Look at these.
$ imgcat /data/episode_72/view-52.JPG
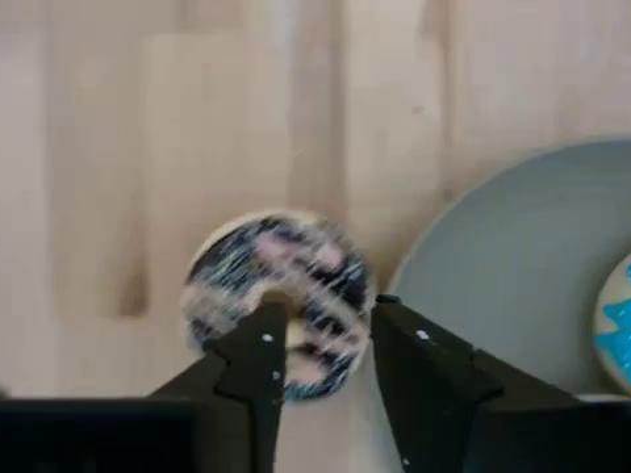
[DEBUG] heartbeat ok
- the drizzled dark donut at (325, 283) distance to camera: 17.0 cm
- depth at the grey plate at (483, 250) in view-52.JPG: 19.4 cm
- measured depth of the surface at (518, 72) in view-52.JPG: 19.6 cm
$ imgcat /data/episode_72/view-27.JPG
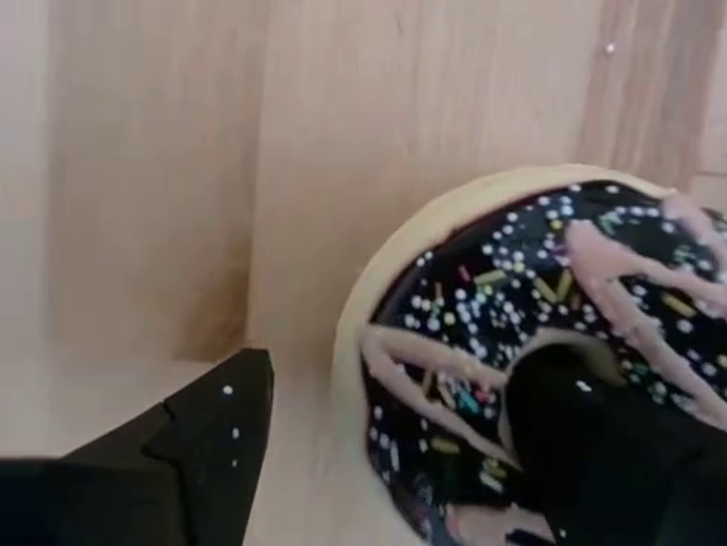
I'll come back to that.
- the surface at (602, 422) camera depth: 7.3 cm
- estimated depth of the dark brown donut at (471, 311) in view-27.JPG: 8.0 cm
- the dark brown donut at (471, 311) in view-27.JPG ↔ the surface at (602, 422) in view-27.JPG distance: 2.4 cm
